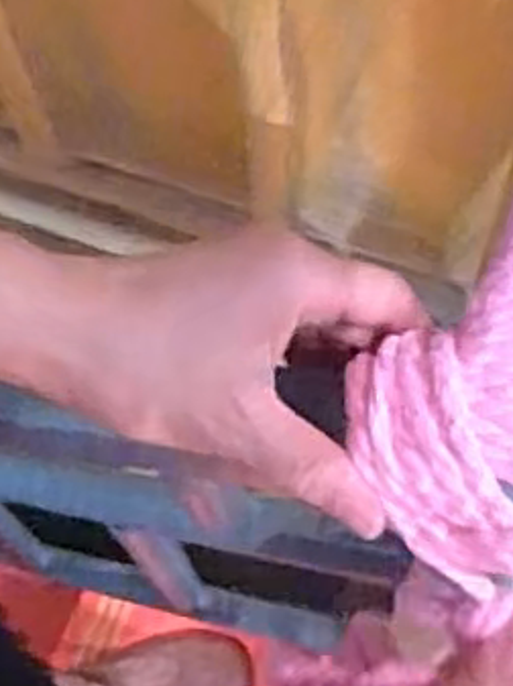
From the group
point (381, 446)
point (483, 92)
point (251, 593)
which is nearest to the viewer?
point (381, 446)

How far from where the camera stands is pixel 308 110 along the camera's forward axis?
35.77 inches

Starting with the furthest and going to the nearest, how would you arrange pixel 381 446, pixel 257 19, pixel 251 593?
pixel 251 593 → pixel 257 19 → pixel 381 446

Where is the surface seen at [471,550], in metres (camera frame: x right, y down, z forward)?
(0.070, 0.067, 0.384)

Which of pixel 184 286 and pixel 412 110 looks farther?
pixel 412 110

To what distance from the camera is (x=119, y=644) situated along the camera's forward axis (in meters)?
1.274

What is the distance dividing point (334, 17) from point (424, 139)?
11.3cm

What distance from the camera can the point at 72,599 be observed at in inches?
51.09

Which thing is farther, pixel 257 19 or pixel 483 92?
pixel 483 92

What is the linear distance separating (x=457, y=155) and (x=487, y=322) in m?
0.514

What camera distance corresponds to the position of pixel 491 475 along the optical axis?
1.194 ft

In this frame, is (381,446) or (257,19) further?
(257,19)

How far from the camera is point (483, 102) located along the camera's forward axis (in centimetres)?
82.4

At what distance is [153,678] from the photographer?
125.9 centimetres

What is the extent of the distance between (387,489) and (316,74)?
1.794 ft

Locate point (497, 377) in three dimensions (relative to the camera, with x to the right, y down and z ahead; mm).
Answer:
(75, 11, 372)

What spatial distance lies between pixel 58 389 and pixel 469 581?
0.486ft

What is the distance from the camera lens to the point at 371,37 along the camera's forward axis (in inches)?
32.13

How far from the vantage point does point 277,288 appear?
39.2 centimetres

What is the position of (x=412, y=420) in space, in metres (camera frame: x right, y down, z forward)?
(0.049, 0.024, 0.376)

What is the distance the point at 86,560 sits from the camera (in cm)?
115.0

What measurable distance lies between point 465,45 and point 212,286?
1.493 feet

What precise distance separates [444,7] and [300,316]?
42.9 cm
